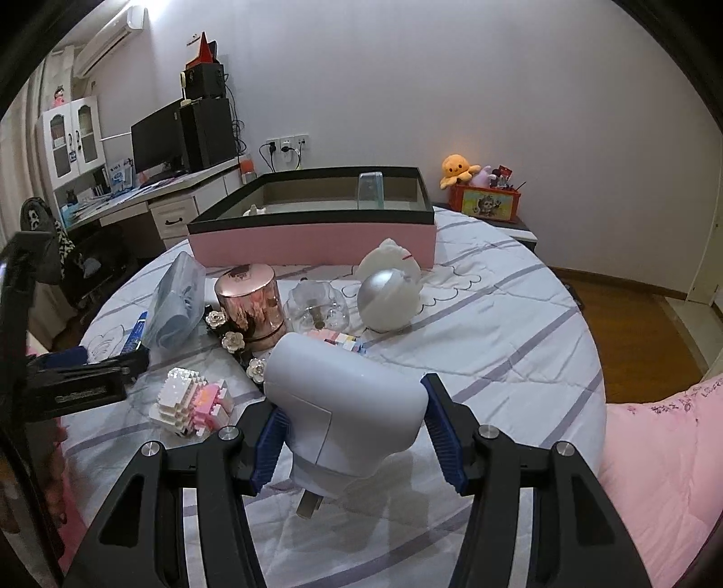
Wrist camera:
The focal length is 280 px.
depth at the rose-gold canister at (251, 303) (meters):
0.174
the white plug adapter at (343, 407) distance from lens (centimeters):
8.0
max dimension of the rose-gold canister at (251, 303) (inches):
2.6
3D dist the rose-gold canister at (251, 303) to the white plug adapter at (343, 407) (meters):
0.120
